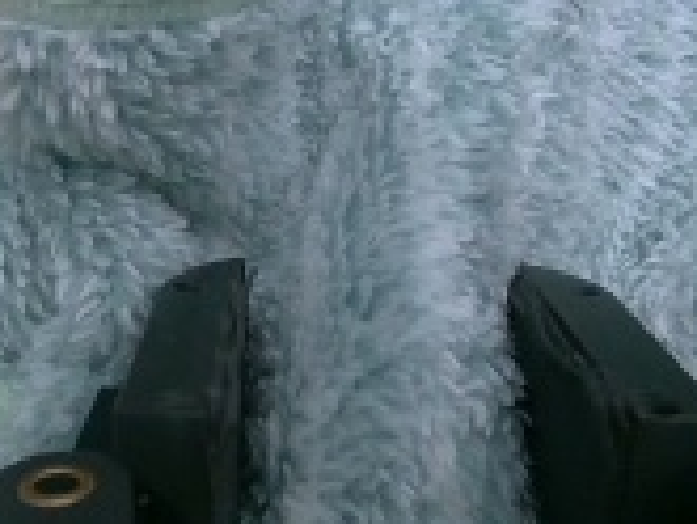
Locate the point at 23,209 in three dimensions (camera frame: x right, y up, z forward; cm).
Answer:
(-3.4, 0.5, 9.3)

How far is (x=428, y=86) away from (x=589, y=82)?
0.84 inches

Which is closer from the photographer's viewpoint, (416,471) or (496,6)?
(416,471)

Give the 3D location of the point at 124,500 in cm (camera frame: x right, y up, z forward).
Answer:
(-1.5, -1.6, 6.1)

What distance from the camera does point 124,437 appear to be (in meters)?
0.07

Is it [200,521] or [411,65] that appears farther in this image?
[411,65]

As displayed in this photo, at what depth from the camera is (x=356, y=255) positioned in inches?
3.47

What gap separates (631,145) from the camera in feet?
0.34

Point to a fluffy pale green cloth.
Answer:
(585, 90)

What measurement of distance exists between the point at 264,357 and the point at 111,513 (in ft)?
0.10

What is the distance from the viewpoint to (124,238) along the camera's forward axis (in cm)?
9.3

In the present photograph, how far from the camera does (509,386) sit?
8.5cm

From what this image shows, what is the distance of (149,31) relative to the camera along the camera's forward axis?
0.09 metres

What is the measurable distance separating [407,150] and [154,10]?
0.03 metres

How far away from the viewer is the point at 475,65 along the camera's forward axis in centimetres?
9.6

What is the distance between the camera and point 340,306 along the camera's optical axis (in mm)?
87
